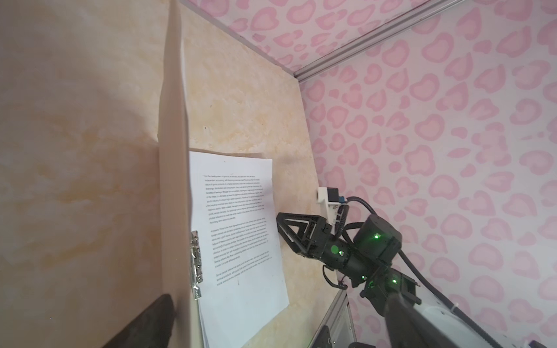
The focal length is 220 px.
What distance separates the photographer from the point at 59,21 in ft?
0.80

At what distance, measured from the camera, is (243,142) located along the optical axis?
0.47m

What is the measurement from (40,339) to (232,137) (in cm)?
34.0

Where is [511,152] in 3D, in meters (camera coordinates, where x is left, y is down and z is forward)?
(-0.594, -0.050, 0.562)

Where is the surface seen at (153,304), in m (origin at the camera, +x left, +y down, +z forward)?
(0.048, 0.047, 0.084)

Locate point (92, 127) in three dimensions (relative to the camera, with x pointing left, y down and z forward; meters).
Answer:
(0.208, -0.048, 0.248)

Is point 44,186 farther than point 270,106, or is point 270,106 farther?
point 270,106

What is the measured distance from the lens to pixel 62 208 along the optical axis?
214mm

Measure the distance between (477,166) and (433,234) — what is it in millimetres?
211

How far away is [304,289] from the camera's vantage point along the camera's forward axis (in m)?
0.55

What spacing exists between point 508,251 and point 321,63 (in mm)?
739

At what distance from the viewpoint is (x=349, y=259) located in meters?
0.41

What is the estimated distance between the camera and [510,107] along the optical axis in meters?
0.56

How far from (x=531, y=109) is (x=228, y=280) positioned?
78.6cm

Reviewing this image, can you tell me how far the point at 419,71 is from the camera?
2.121ft

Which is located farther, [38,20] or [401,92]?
[401,92]

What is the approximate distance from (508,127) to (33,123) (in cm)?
89.3

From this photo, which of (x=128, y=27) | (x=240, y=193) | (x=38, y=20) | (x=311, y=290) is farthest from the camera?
(x=311, y=290)

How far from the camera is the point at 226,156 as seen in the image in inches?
16.26

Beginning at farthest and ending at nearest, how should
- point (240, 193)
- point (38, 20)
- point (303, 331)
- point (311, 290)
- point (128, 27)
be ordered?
point (311, 290)
point (303, 331)
point (240, 193)
point (128, 27)
point (38, 20)

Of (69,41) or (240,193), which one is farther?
(240,193)

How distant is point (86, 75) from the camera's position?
25.4 cm

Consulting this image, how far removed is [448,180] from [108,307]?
0.79 m
